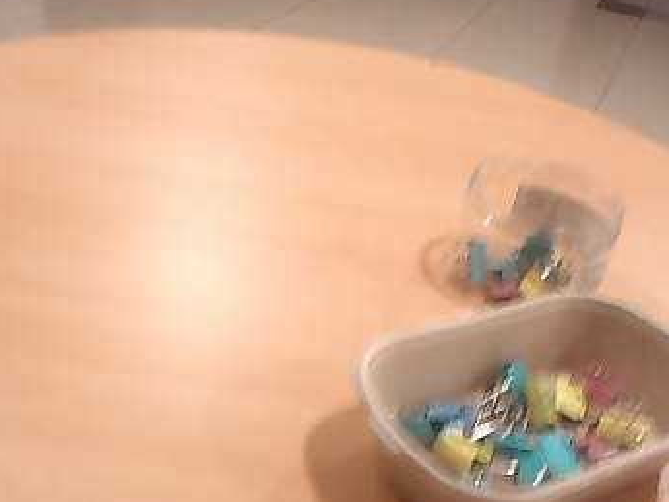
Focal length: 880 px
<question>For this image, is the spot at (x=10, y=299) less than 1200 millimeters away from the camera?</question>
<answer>Yes.</answer>
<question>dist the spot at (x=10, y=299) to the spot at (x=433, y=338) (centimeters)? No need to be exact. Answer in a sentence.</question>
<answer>distance from the spot at (x=10, y=299) to the spot at (x=433, y=338) is roughly 24 centimeters</answer>
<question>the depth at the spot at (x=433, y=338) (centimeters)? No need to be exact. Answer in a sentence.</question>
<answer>The estimated depth of the spot at (x=433, y=338) from the camera is 44 centimeters.</answer>
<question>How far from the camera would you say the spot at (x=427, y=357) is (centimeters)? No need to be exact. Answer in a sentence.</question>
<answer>The z-distance from the camera to the spot at (x=427, y=357) is 44 centimeters.</answer>
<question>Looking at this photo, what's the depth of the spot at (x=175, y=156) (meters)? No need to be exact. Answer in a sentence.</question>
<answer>The distance from the camera to the spot at (x=175, y=156) is 0.67 meters.</answer>
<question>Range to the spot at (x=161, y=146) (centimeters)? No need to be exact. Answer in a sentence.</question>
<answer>The spot at (x=161, y=146) has a depth from the camera of 68 centimeters.</answer>
